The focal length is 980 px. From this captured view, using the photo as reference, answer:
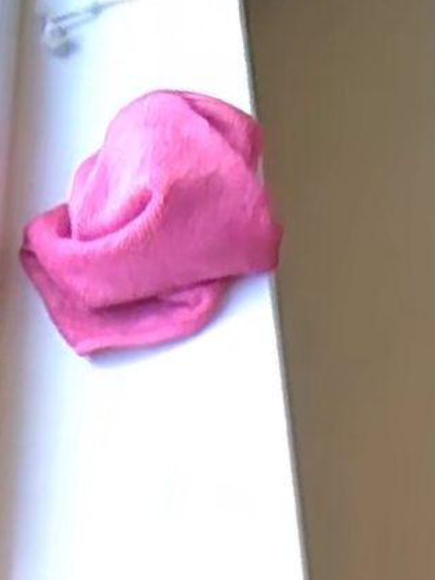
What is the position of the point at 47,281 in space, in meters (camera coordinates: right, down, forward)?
(-0.077, -0.004, 0.455)

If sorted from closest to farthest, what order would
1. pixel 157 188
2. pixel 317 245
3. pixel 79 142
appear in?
pixel 157 188
pixel 79 142
pixel 317 245

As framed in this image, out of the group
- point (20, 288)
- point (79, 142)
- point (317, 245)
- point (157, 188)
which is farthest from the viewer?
point (317, 245)

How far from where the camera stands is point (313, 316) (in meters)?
2.444

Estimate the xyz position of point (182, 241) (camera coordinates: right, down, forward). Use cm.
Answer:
(-1.5, -2.1, 42.4)

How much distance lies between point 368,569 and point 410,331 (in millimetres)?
673

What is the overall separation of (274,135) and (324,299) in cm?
44.4

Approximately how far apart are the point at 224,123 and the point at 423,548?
235.8cm

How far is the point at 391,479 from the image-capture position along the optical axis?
2623 mm

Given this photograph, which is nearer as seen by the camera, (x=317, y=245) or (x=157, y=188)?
(x=157, y=188)

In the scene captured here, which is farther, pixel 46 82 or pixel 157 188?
pixel 46 82

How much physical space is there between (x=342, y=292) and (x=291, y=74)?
566 millimetres

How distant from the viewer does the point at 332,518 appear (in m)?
2.626

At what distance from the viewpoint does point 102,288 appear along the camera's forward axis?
43.6cm

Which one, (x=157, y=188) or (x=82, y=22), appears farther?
(x=82, y=22)

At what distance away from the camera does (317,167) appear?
2.282m

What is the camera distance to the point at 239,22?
563mm

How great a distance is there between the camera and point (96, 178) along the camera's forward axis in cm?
44.9

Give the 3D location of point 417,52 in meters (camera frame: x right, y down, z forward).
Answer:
(0.440, -0.522, 2.132)

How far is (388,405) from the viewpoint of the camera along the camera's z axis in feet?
8.443

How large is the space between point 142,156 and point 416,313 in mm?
2100

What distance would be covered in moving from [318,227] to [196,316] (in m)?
1.939

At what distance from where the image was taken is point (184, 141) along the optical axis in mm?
449
